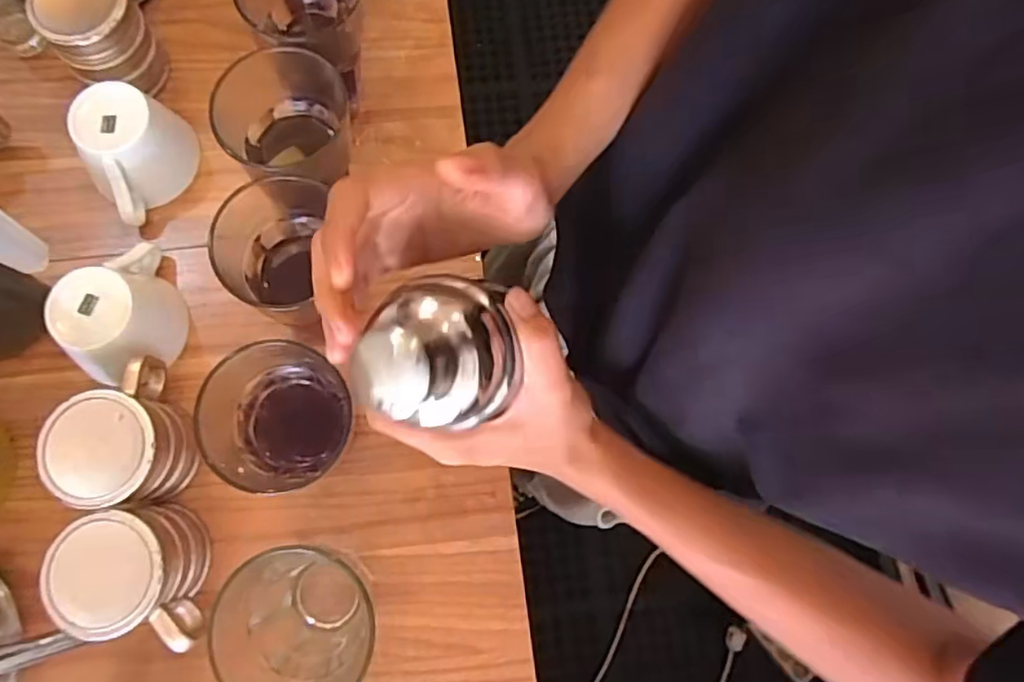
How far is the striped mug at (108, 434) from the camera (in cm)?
45.1
